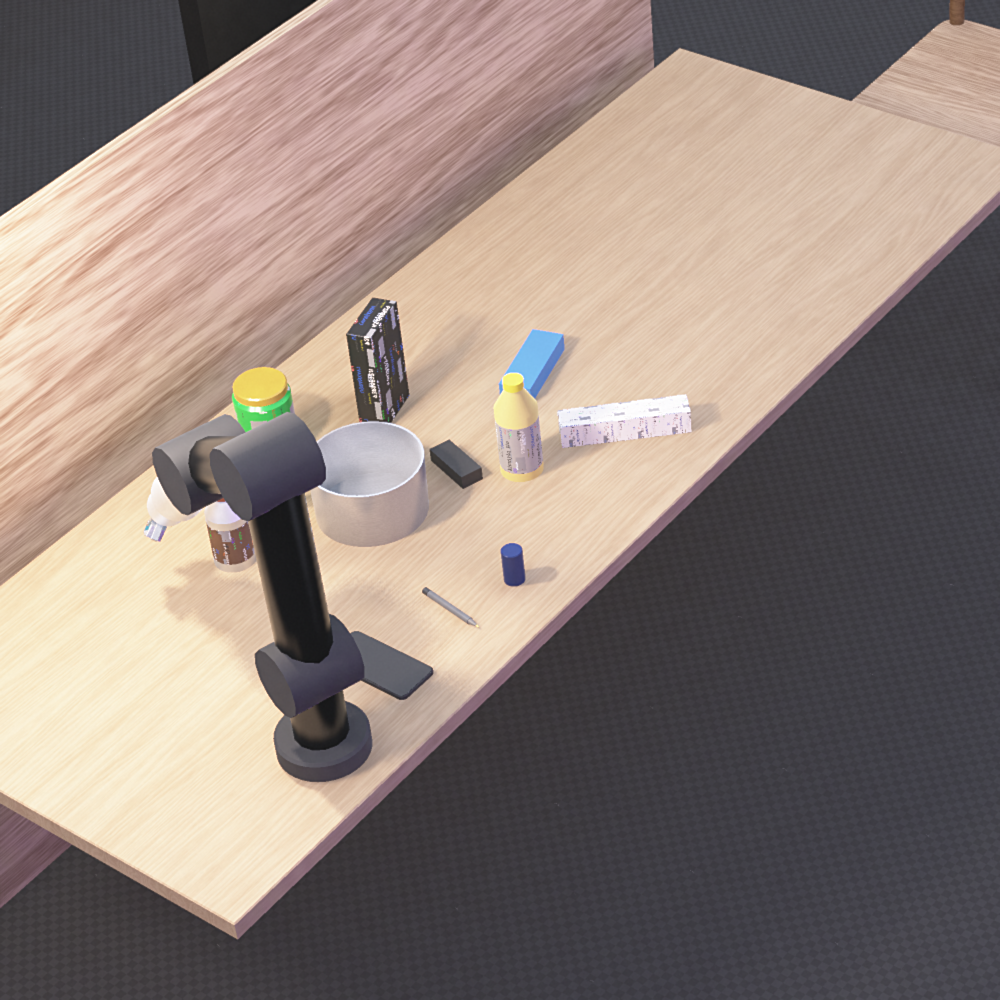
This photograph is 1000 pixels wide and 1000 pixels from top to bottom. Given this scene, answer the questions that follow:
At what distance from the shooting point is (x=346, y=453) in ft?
12.929

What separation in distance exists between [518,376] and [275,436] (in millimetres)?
703

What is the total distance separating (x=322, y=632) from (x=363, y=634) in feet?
1.032

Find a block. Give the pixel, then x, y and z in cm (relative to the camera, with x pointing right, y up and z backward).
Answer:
(536, 359), at (5.5, 21.3, -410.8)

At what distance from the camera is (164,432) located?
163.06 inches

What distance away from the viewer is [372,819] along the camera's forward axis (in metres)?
4.300

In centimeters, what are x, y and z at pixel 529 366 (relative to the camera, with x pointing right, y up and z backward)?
(4.5, 20.2, -409.6)

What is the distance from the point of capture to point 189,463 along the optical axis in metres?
3.444

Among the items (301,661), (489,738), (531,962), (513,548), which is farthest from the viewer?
(489,738)

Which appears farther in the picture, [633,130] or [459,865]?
[633,130]

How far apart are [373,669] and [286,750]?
7.93 inches

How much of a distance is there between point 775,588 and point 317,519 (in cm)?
105.6

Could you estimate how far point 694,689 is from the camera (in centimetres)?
446.3

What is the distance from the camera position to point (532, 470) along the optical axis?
392.5 centimetres

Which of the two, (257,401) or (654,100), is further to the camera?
(654,100)

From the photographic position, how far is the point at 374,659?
12.003ft

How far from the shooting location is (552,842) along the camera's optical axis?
4.229 meters

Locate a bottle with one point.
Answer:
(229, 538)

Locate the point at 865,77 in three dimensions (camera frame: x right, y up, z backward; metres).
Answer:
(0.791, 0.915, -5.867)
